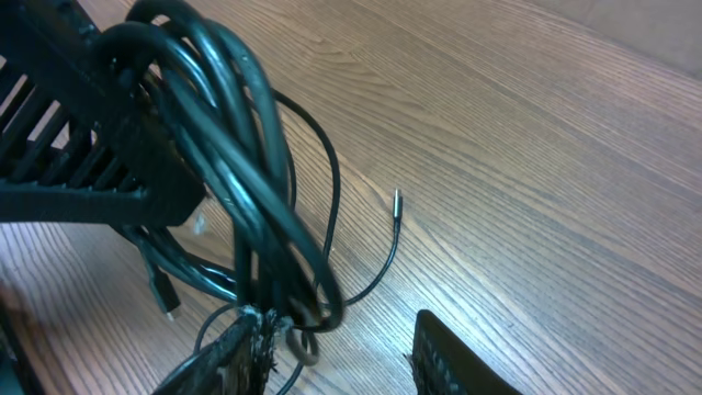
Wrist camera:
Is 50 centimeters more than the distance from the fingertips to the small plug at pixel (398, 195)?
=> yes
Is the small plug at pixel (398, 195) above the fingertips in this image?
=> yes
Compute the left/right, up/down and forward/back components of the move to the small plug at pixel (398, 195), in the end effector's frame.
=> 5.3 centimeters to the right, then 9.0 centimeters down, then 28.1 centimeters forward
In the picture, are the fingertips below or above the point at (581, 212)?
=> below
